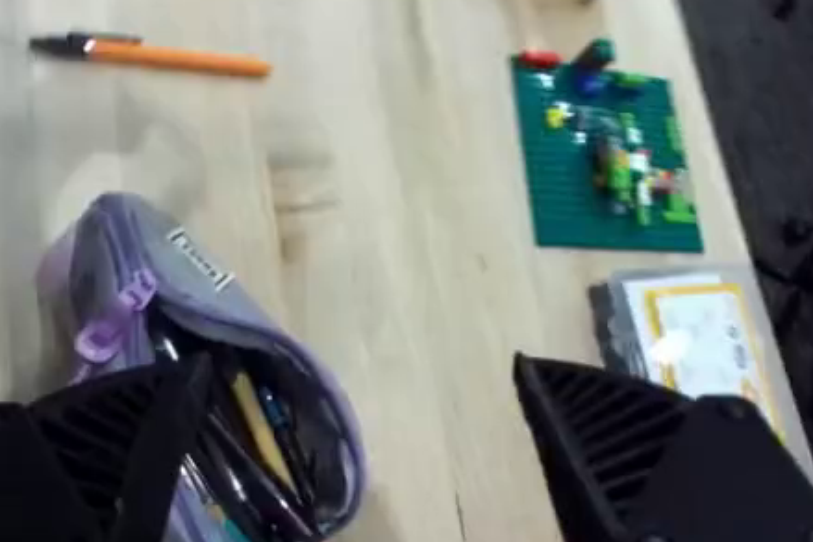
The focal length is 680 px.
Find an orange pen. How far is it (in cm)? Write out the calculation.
Pixel: (156, 60)
Opposite edges: (30, 41), (269, 66)
Size in pixels = √((269 − 30)² + (66 − 41)²) = 240 px
Physical size ≈ 14.6 cm
Depth = focal length × physical size / size in pixels = 680 × 14.6 / 240 = 41.4 cm
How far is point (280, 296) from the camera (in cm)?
42.4
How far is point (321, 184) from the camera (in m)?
0.455
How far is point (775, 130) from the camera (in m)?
1.941
